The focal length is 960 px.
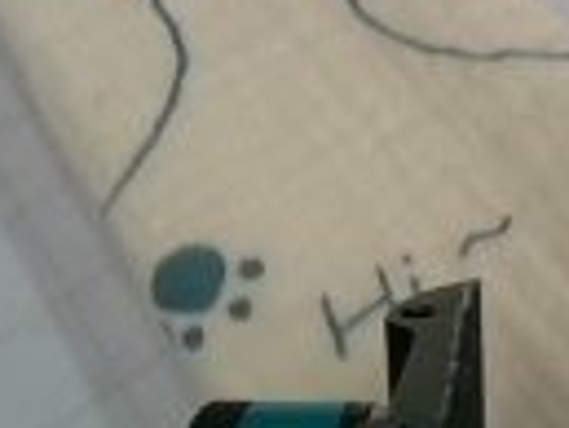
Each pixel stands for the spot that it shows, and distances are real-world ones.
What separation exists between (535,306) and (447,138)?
2.8 centimetres

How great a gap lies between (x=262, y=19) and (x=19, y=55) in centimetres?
4.2

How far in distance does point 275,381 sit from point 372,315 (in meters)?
0.013

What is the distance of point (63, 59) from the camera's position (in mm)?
156

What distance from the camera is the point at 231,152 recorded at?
129 millimetres

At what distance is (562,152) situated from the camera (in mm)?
115

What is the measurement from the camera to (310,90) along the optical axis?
0.134 metres

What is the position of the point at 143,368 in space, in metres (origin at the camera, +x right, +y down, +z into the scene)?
(-0.020, 0.023, 0.147)

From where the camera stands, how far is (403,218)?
0.381ft

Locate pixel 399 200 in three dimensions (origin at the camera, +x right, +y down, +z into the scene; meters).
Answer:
(0.014, -0.002, 0.118)

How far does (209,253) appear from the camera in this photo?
4.72 inches

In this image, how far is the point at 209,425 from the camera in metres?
0.082

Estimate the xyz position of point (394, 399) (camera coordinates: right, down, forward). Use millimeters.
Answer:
(8, 14, 74)

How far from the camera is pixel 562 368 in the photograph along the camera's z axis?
98mm

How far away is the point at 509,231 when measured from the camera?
0.111m
